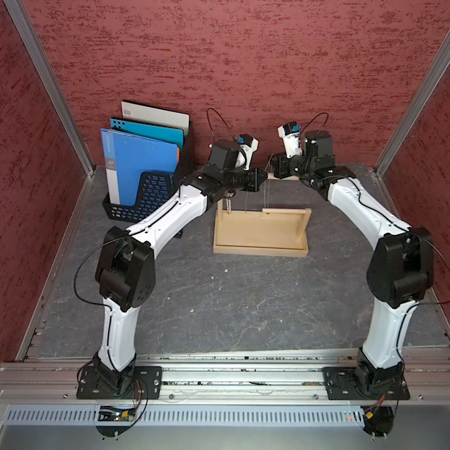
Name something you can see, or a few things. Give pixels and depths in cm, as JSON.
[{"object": "white grey folder", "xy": [153, 116], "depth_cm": 99.7}]
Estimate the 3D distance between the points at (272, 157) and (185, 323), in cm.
53.7
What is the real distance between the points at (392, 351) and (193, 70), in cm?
89.0
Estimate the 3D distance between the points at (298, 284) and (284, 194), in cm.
35.5
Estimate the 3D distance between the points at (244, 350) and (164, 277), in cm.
31.2
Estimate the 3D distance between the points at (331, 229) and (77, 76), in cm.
98.0
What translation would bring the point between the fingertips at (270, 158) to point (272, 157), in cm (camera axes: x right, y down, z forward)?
0.4, 0.1, -2.0
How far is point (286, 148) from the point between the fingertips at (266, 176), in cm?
9.8
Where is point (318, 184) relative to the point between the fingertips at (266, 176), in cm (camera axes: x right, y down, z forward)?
9.1, 3.0, -17.5
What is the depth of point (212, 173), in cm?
70.0
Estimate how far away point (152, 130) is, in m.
0.94
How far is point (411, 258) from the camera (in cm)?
56.6
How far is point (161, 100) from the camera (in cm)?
102.6
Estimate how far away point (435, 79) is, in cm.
95.3
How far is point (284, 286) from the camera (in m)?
0.92
